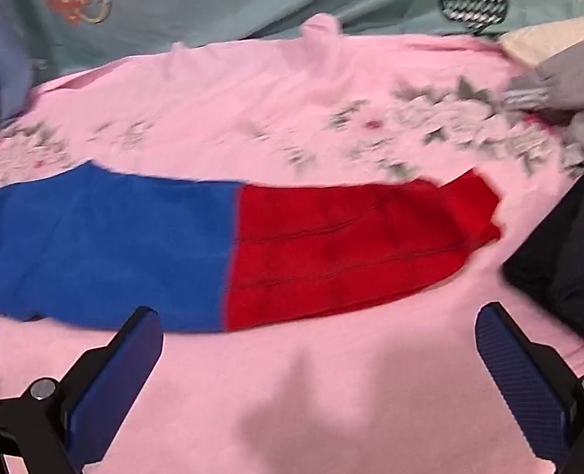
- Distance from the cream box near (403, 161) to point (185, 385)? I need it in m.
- I can't answer that: there isn't a cream box in the photo.
- I'd like the distance from the camera to the pink bedspread near (326, 443). I need it in m.
- 0.20 m
- How much distance separates the camera from point (483, 461)? I need it in m.
- 0.17 m
